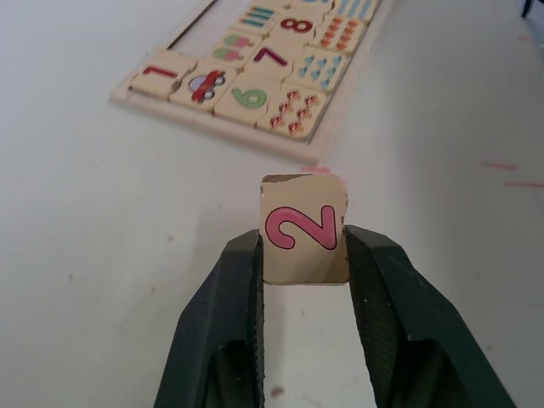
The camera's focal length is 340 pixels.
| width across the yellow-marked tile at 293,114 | 2.7 centimeters |
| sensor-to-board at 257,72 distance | 19.2 centimeters |
